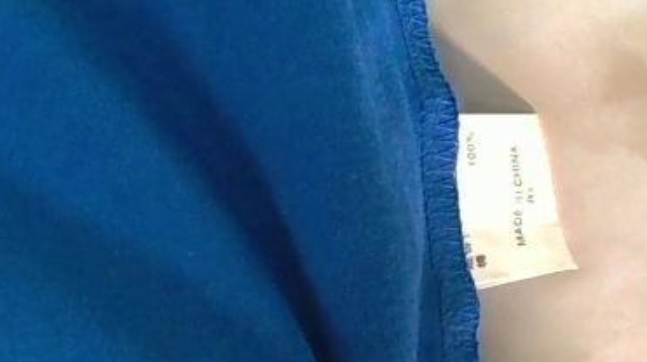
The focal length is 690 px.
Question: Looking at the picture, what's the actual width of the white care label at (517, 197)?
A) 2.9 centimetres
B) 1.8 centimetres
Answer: B) 1.8 centimetres

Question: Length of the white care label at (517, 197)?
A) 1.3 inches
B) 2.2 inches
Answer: A) 1.3 inches

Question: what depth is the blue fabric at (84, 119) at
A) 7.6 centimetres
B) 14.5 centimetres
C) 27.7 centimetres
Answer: B) 14.5 centimetres

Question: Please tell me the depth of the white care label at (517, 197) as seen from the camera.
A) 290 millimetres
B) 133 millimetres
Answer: B) 133 millimetres

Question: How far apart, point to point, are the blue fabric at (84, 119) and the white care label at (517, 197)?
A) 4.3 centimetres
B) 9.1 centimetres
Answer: B) 9.1 centimetres

